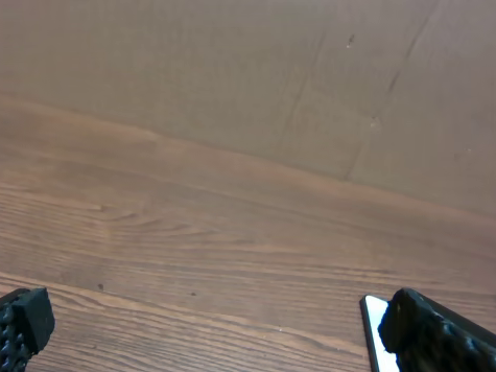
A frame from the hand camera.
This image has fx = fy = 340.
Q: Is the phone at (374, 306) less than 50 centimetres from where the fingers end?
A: yep
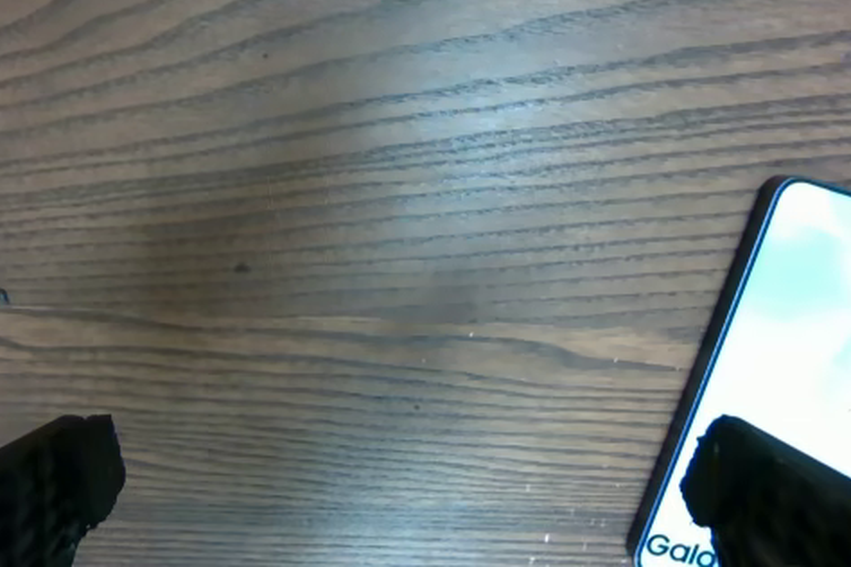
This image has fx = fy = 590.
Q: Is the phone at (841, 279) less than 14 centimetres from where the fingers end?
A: nope
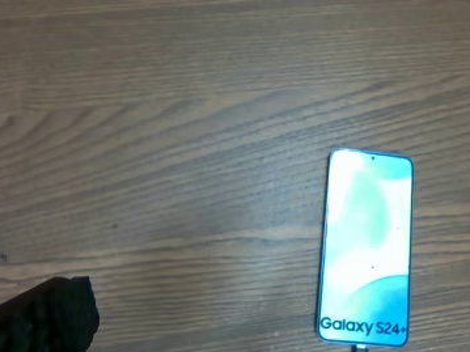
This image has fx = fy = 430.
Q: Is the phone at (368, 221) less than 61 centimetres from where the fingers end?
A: yep
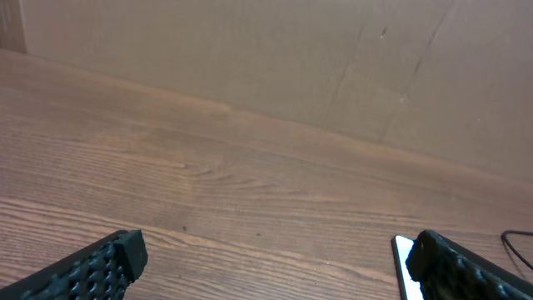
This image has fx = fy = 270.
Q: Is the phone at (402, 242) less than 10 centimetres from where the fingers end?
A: nope
